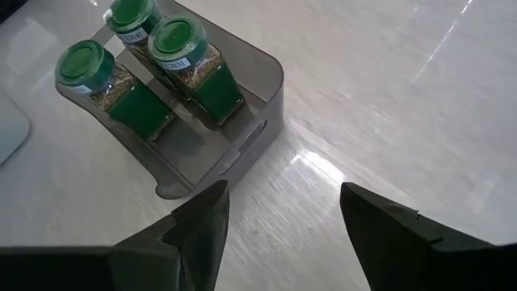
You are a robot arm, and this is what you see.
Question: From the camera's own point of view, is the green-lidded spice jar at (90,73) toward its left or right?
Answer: Left

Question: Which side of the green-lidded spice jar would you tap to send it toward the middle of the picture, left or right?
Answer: Left

